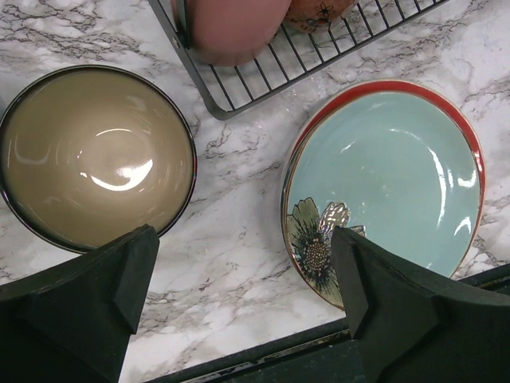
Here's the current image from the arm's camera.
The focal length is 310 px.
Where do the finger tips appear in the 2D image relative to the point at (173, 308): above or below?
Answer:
above
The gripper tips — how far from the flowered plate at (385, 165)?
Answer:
18.9 cm
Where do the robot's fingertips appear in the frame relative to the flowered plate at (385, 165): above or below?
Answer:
below
